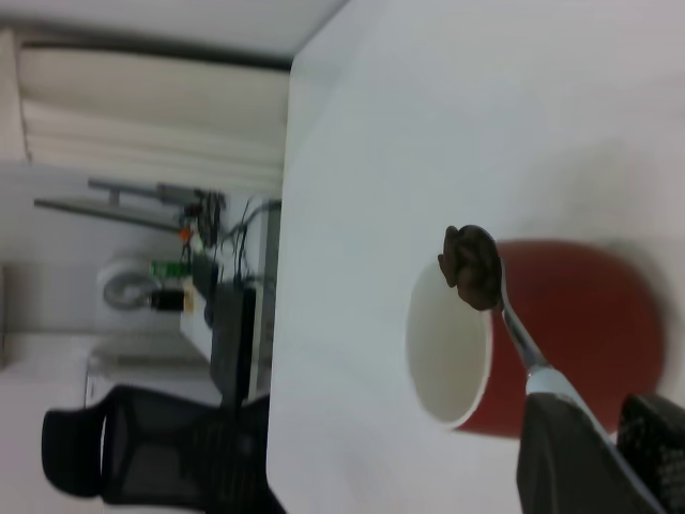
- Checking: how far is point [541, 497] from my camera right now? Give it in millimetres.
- That's 109 millimetres.
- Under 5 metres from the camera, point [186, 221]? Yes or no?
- Yes.
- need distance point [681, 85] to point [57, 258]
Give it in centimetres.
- Estimated: 255.6 centimetres.
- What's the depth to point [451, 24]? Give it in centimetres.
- Approximately 46.8 centimetres.
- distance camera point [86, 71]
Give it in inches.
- 31.6 inches, roughly.
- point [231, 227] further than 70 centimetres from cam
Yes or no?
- Yes.
